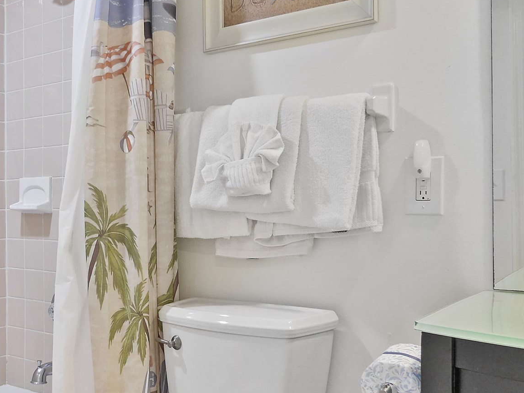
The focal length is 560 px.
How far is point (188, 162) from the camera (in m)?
1.49
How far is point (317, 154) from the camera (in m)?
1.31
